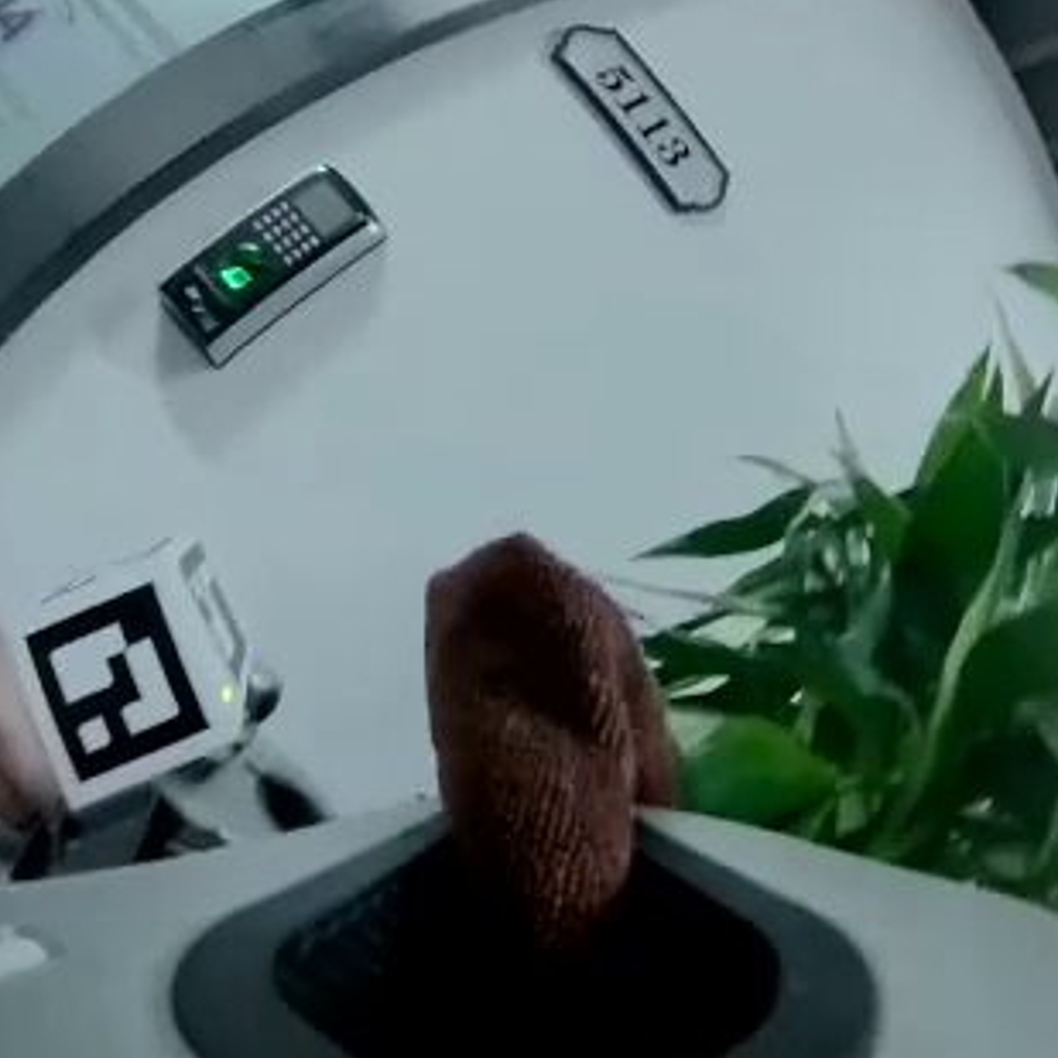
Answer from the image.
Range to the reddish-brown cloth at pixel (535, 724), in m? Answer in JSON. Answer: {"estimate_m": 0.083}
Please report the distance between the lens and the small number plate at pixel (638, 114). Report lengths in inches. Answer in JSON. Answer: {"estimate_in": 19.3}
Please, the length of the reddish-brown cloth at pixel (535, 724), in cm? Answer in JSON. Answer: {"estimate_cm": 7.0}
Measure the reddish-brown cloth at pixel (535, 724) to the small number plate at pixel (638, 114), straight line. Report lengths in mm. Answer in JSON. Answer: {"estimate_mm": 666}
